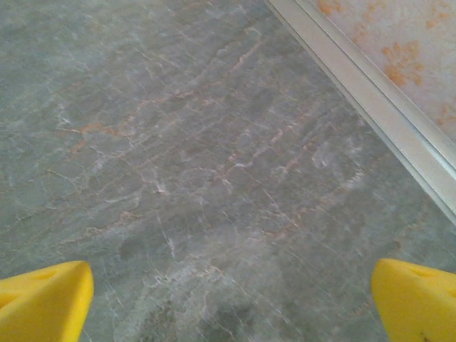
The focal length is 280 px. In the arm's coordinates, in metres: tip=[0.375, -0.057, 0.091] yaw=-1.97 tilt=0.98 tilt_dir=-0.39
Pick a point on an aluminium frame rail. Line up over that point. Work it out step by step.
Aluminium frame rail: at (370, 107)
Where the gripper would land: (233, 296)
Gap right in the picture: about 0.126 m
Gap up in the picture: about 0.159 m
Picture right, in the arm's axes = (cos(yaw), sin(yaw)) = (cos(-1.97), sin(-1.97)) = (-0.389, -0.921)
Picture up, in the arm's axes = (-sin(yaw), cos(yaw)) = (0.921, -0.389)
Move = gap right * picture right + gap up * picture up = 0.126 * (-0.389, -0.921) + 0.159 * (0.921, -0.389) = (0.097, -0.178) m
Goal = tip + move = (0.375, -0.057) + (0.097, -0.178) = (0.472, -0.235) m
Distance to move = sqrt(0.097^2 + (-0.178)^2) = 0.203 m
Lined up to begin with (within 0.02 m)? 0.203 >= 0.02, so no
